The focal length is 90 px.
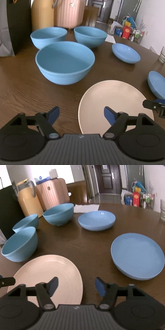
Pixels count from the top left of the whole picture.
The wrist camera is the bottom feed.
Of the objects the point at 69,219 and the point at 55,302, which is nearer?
the point at 55,302

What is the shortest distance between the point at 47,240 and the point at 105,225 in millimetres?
224

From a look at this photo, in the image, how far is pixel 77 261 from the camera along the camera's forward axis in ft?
0.806

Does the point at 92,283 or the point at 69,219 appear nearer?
the point at 92,283

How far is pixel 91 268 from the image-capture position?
0.223 metres

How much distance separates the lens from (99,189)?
4.048 meters

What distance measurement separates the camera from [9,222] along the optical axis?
1.427 feet

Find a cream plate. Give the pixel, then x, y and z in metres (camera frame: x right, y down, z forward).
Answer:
(51,274), at (-0.076, 0.065, 0.216)

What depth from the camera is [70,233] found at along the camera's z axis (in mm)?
354

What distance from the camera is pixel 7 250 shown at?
10.66 inches

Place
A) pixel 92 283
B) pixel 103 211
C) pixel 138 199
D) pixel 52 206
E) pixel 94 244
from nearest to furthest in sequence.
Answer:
1. pixel 92 283
2. pixel 94 244
3. pixel 103 211
4. pixel 52 206
5. pixel 138 199

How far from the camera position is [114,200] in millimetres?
3115

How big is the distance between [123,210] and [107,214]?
0.518 ft

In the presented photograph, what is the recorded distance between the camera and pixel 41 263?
0.240 metres

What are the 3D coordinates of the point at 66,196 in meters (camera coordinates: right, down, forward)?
(-0.110, -0.378, 0.622)

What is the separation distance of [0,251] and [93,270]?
0.530 meters

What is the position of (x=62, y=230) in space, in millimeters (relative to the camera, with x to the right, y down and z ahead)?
(-80, -70, 382)

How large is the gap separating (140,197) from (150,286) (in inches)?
77.77
